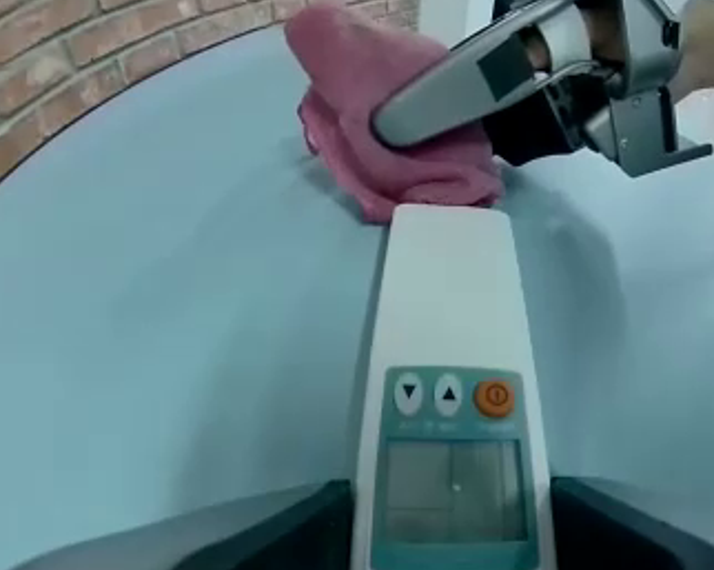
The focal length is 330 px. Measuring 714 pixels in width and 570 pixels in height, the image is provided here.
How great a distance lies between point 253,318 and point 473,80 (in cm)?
13.3

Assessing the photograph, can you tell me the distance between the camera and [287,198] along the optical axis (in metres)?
0.19

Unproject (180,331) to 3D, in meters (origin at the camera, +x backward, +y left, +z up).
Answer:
(-0.143, 0.076, -0.018)

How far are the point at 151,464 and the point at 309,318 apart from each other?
8.0cm

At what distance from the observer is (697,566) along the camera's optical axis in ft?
0.08

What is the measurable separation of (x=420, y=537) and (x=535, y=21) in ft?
0.60

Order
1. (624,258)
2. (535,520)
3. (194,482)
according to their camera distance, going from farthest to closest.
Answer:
(624,258)
(194,482)
(535,520)

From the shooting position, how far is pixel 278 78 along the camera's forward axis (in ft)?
1.15

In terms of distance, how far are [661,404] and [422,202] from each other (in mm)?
142

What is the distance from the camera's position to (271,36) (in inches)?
20.98

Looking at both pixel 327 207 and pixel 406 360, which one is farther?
pixel 327 207

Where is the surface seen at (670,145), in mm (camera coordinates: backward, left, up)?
(-117, -152, 78)

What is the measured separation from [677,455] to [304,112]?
227mm

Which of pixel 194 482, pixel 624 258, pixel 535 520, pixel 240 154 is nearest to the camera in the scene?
pixel 535 520

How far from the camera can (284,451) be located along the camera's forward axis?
10.5 centimetres

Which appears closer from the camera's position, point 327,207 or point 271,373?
point 271,373

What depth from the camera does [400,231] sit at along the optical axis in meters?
0.14

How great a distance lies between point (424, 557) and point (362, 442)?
0.04m

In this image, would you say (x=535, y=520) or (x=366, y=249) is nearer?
(x=535, y=520)

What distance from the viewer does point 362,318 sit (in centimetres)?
13.6

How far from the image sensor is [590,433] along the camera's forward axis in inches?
3.54

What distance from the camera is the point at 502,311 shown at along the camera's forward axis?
0.330 ft

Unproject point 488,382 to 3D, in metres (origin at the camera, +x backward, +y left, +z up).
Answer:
(-0.093, -0.039, -0.030)
